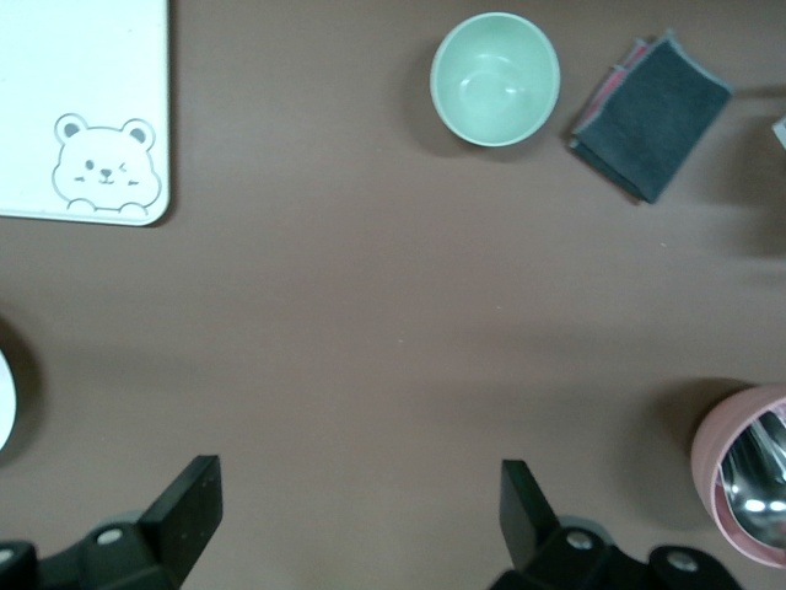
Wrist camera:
The end effector reaches the green bowl @ <495, 68> with its fingertips after moving 11.4 cm right, 25.2 cm up and 34.3 cm forward.
